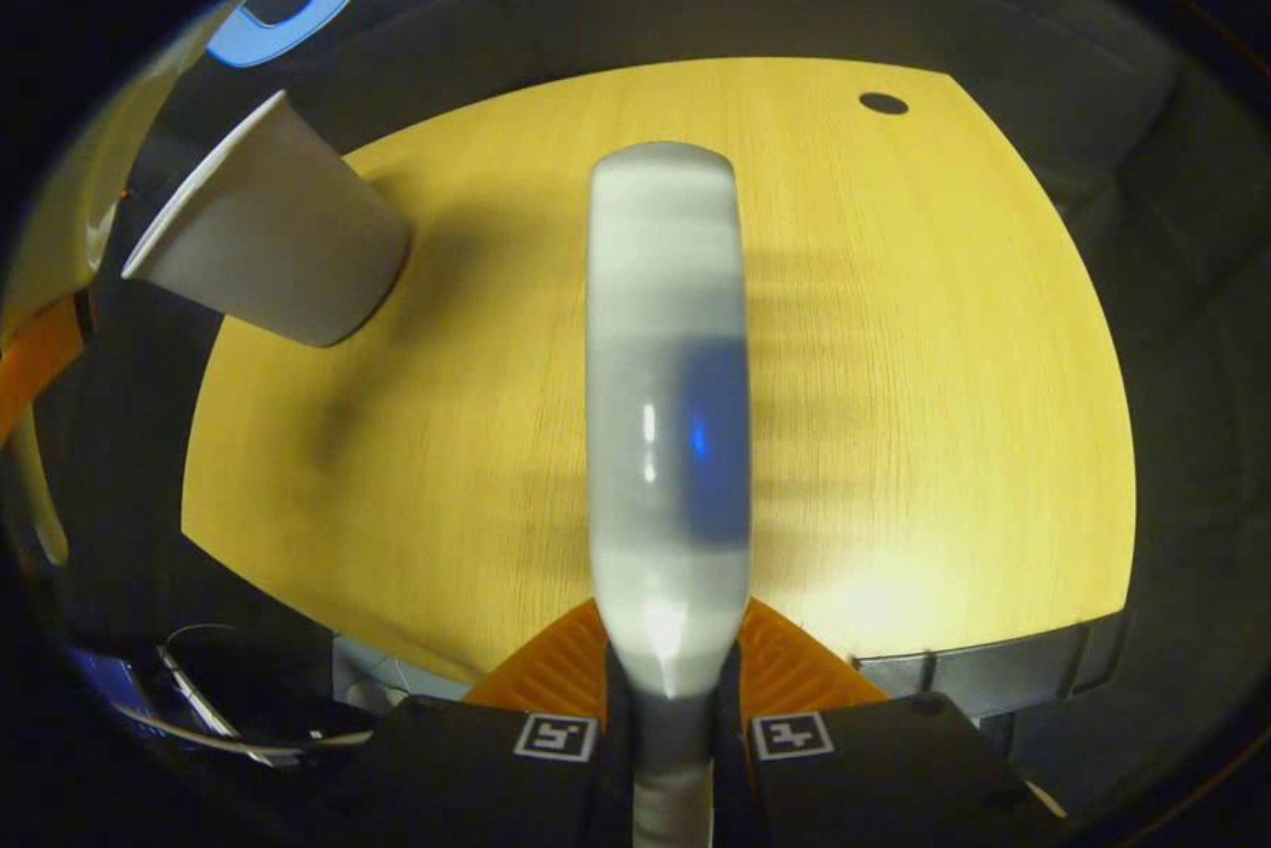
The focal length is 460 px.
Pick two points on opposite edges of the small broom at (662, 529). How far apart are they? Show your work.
Real size ≈ 3.6 cm
Endpoints: (589, 529), (749, 529)
Size in the image = 749 − 589 = 160 px
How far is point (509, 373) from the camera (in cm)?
31.5
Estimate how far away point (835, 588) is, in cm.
24.4
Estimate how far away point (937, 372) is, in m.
0.26
